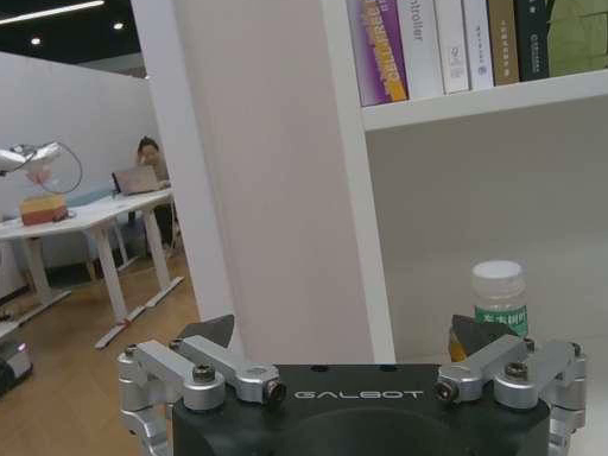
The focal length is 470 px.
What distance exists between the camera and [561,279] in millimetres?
605

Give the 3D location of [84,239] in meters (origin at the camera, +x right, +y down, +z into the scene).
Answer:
(-1.797, 0.091, 3.886)

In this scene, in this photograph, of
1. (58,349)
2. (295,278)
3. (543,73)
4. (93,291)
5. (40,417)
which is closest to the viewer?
(543,73)

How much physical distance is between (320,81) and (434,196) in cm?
20.7

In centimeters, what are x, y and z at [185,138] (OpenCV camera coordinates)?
(-15.4, -11.7, 61.2)

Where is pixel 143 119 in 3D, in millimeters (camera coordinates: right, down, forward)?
(-1835, -1242, 5355)

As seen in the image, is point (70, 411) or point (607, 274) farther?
point (70, 411)

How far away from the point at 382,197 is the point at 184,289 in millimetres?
2981

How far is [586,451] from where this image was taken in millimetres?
441

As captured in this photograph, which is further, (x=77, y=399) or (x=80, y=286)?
(x=80, y=286)

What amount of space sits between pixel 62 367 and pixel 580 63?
272.3 cm

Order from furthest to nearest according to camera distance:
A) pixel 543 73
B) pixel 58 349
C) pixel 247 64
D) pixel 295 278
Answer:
pixel 58 349 > pixel 295 278 > pixel 247 64 > pixel 543 73

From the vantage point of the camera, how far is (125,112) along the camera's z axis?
5.070 meters

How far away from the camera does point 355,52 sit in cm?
39.8

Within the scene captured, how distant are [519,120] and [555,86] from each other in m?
0.245

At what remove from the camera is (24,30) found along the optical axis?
5.696m

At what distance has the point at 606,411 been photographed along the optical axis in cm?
48.4

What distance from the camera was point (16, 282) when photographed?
3753 mm

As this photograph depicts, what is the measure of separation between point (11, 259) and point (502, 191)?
159.76 inches

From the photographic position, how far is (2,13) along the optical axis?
18.463 ft

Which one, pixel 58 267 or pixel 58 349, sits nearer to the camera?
pixel 58 349

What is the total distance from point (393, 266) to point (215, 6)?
0.404m

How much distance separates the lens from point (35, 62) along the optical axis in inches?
157.63
